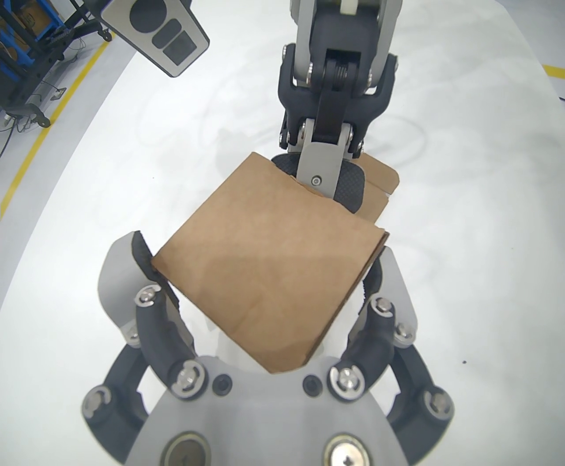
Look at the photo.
gripper aperture needed for the carton? I need it in centimeters.
8 cm
Tell me how far into the scene the carton sits, measured from the camera. I need it in centimeters.
8 cm
